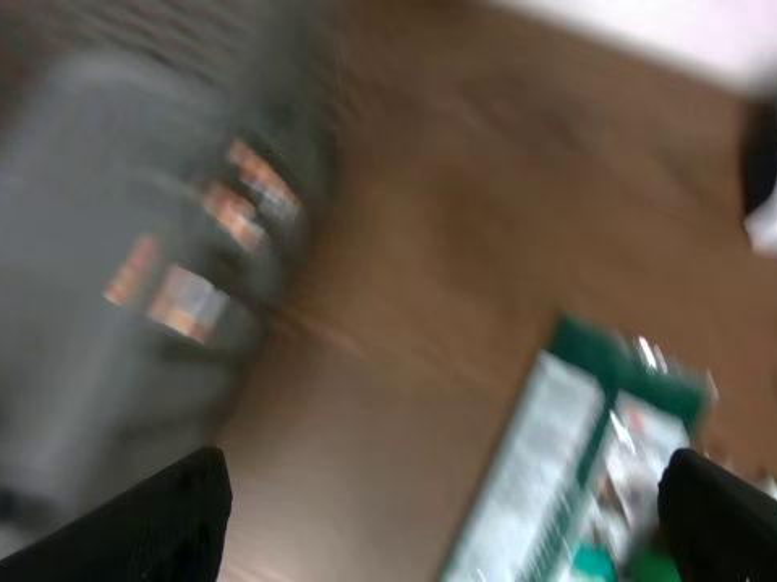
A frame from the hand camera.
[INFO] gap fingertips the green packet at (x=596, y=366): 357 mm
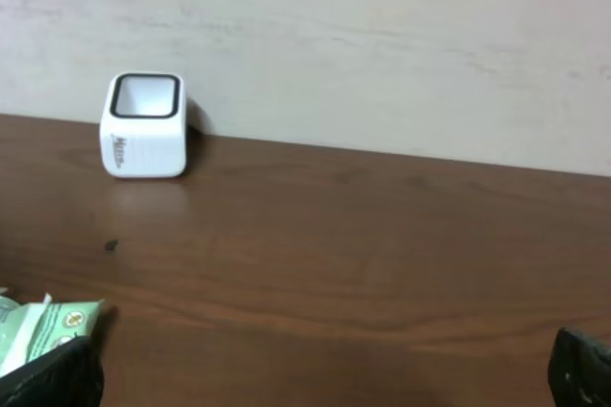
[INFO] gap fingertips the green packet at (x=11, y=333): 255 mm
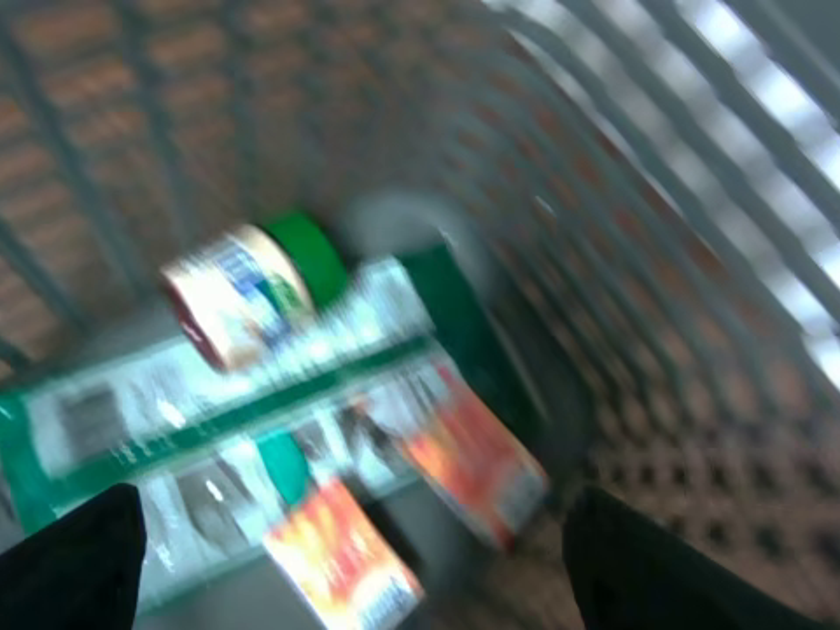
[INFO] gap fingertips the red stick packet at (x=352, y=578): 233 mm
